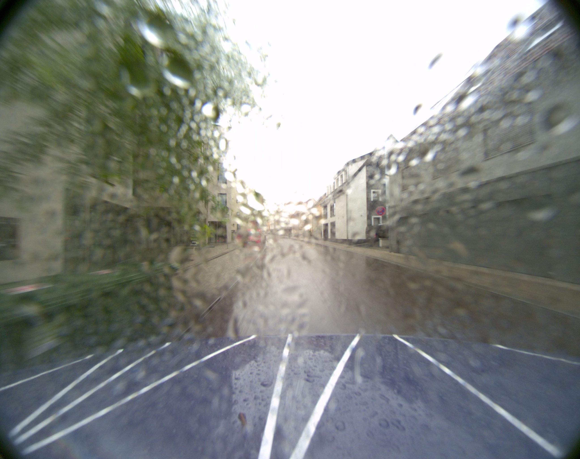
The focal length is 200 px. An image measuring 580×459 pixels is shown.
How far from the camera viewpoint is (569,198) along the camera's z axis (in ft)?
16.7

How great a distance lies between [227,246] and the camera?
1949cm

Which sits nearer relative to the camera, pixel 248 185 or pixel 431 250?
pixel 431 250

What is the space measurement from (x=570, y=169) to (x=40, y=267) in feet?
44.8

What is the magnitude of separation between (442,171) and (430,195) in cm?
114

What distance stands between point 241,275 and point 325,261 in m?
4.71

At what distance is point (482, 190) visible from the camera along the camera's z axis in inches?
284

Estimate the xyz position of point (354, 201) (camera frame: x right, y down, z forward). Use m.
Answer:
(6.41, -3.04, 20.75)

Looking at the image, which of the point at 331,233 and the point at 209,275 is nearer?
the point at 209,275

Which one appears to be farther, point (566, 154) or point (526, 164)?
point (526, 164)

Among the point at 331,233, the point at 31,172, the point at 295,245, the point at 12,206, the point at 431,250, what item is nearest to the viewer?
the point at 12,206

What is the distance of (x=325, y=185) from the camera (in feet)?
103

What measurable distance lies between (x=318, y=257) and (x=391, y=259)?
394cm

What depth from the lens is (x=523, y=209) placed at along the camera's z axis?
6160 mm

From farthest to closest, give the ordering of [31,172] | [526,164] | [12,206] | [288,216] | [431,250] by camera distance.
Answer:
[288,216], [431,250], [526,164], [31,172], [12,206]

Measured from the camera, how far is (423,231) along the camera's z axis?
408 inches

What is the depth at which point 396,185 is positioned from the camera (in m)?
12.5

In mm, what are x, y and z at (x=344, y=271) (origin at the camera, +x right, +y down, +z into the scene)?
(2183, 1595, 8269)

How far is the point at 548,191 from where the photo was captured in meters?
5.53

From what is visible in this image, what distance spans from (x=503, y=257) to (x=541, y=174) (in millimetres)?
2639

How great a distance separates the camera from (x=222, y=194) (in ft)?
77.7

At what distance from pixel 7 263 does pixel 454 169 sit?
46.1ft

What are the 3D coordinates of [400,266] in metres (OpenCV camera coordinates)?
(4.96, 1.57, 9.22)
